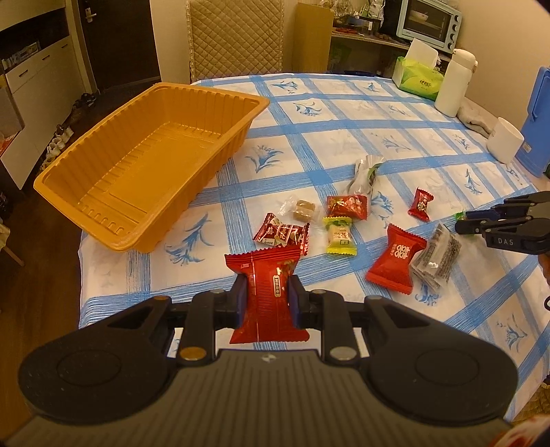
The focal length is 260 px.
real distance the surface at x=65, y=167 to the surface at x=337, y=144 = 39.5cm.
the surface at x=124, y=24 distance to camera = 181.7cm.
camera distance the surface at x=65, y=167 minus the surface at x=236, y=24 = -62.6cm.
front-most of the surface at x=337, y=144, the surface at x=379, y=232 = The surface at x=379, y=232.
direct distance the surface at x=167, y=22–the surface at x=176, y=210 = 124.2cm.
